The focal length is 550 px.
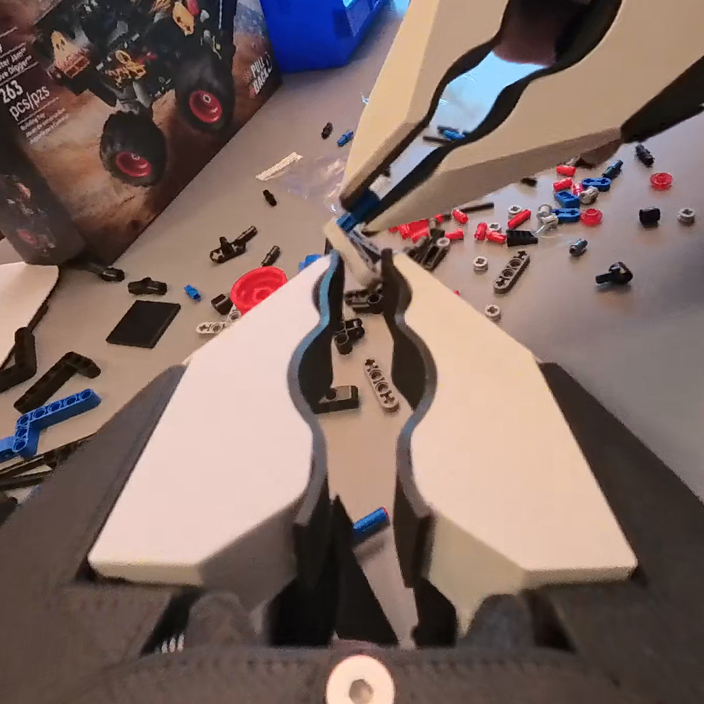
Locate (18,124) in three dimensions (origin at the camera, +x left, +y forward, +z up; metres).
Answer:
(0.177, 0.288, 0.123)

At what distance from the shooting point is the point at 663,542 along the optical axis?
67 mm

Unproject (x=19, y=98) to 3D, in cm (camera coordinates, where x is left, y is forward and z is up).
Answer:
(17.5, 28.5, 13.5)

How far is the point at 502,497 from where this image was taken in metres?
0.072

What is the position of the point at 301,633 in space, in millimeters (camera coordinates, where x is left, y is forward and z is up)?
(16, 186, -91)

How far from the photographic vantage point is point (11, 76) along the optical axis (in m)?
0.279

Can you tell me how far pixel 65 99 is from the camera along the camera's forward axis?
30.7cm

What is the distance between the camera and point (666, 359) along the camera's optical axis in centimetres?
22.2

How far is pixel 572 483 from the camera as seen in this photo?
7.4 centimetres

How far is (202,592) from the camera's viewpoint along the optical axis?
6.5 centimetres

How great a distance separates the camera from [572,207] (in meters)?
0.291

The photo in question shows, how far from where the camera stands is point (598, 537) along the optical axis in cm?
6.8
